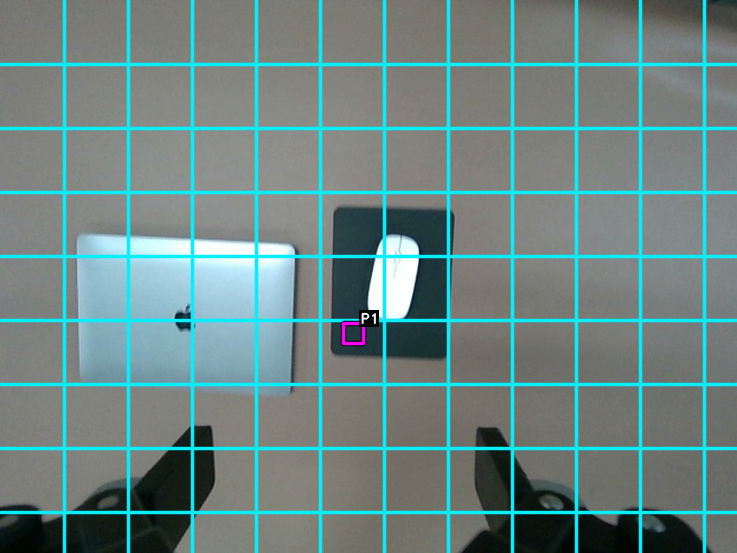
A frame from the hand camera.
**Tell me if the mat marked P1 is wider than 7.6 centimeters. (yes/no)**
Yes

